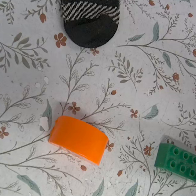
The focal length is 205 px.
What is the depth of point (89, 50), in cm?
25.9
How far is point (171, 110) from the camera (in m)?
0.289
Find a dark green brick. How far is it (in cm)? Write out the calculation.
Pixel: (180, 162)
Edge pixels: (176, 175), (186, 151)
Span in the image = √((186 - 176)² + (175 - 151)²) = 26 px
Real span ≈ 3.3 cm
Depth = focal length · real span / span in the image = 205 · 3.3 / 26 = 26.0 cm
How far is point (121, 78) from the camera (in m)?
0.269
